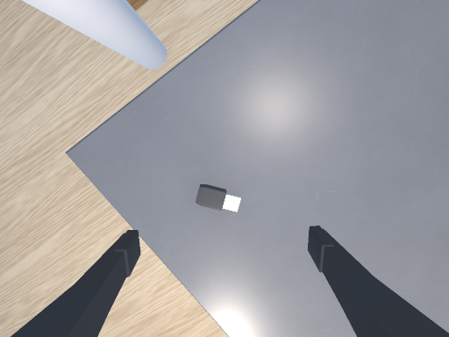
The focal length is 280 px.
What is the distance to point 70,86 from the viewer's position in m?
0.848

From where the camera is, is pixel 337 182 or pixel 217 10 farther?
pixel 217 10

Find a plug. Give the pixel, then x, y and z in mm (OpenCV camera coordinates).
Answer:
(216, 198), at (-8, 31, 284)

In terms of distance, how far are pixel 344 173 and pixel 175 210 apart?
18.6cm

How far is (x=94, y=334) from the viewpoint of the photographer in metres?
0.112

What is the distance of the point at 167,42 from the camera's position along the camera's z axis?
829 mm

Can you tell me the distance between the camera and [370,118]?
28.2 centimetres

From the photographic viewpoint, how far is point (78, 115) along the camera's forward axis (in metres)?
0.868

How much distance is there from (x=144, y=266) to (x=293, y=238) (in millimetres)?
823

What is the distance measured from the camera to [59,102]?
0.857 meters

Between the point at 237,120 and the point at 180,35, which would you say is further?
the point at 180,35

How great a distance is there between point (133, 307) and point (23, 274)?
40.5cm

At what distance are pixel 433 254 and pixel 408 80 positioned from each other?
0.661 feet

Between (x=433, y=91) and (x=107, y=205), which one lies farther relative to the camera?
(x=107, y=205)

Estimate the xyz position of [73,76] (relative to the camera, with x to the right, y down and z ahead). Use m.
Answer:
(-0.462, -0.280, 0.842)

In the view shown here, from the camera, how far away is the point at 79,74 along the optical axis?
0.841 meters

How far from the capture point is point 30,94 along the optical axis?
84.9 centimetres

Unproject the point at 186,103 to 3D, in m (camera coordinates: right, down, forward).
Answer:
(-0.038, -0.065, 0.272)
